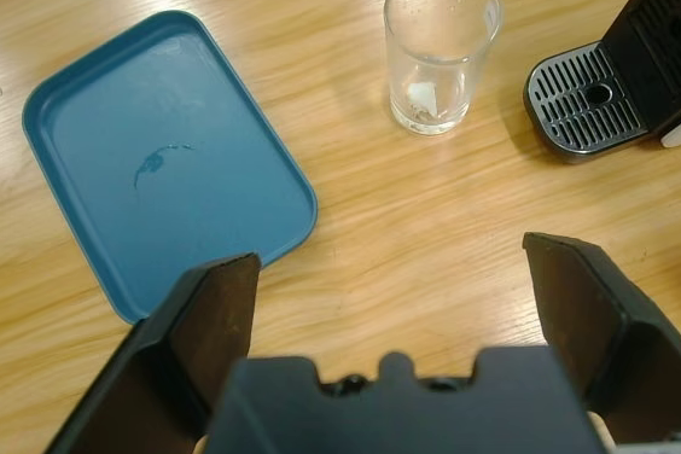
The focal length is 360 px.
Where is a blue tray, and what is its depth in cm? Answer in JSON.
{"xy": [168, 169], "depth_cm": 28.7}
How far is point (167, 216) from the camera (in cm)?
28.1
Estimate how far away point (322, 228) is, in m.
0.281
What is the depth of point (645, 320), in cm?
7.3
